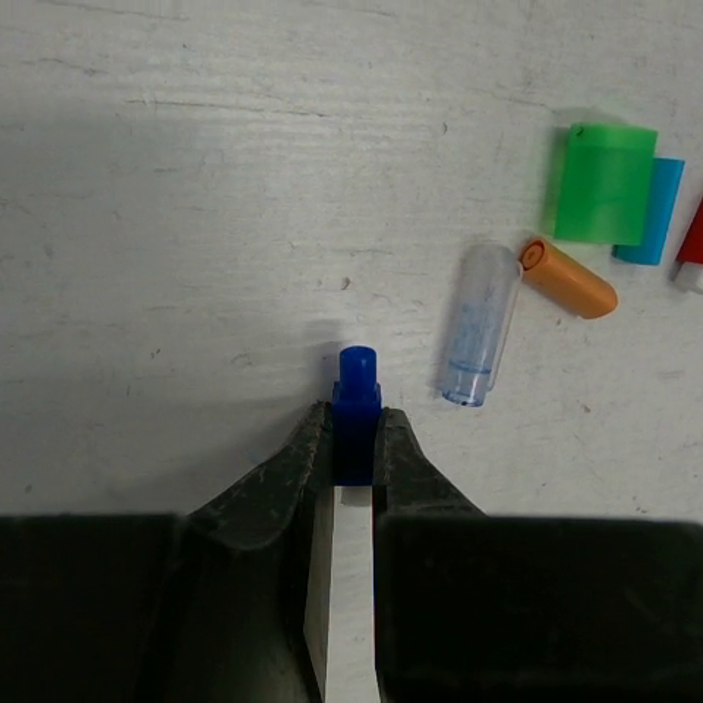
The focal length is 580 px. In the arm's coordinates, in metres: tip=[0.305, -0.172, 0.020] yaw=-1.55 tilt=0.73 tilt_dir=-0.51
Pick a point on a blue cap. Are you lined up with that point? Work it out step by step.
Blue cap: at (667, 169)
Going straight down, the gripper lands at: (360, 421)
Gap right in the image ≈ 0.091 m
Gap up in the image ≈ 0.064 m
Image right, in the arm's axes = (cos(yaw), sin(yaw)) = (cos(-1.55), sin(-1.55)) = (0.021, -1.000)
Image up, in the arm's axes = (-sin(yaw), cos(yaw)) = (1.000, 0.021)
Move = gap right × image right + gap up × image up = 0.091 × (0.021, -1.000) + 0.064 × (1.000, 0.021) = (0.066, -0.090) m
Goal = tip + move = (0.305, -0.172) + (0.066, -0.090) = (0.371, -0.262) m
Length of the move = √(0.066² + (-0.090)²) = 0.112 m
Lined up (within 0.02 m)? 0.112 ≥ 0.02, so no
